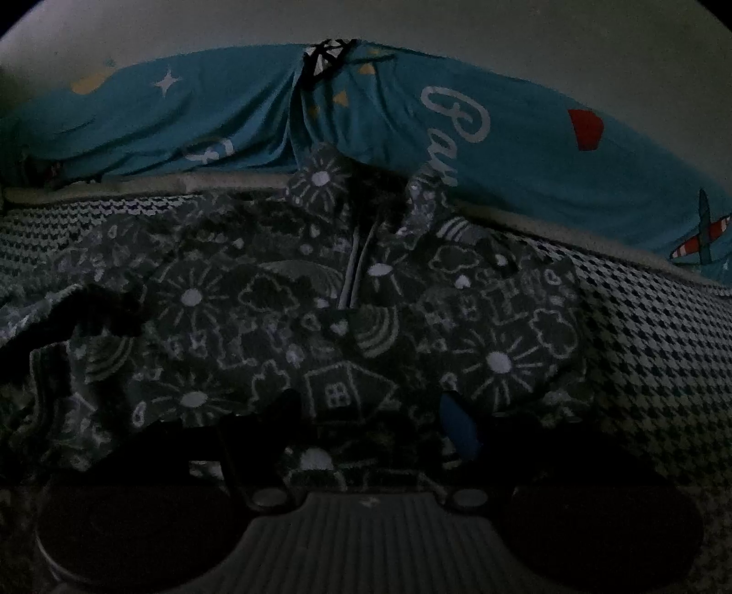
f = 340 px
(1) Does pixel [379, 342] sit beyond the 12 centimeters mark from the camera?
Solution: yes
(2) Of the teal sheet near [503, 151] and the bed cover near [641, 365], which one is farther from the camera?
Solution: teal sheet
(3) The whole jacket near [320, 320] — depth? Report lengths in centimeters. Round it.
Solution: 21
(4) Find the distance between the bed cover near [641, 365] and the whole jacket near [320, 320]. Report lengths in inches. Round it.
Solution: 11
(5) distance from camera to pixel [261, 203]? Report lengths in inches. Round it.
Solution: 11
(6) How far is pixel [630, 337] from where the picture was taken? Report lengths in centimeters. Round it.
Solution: 27
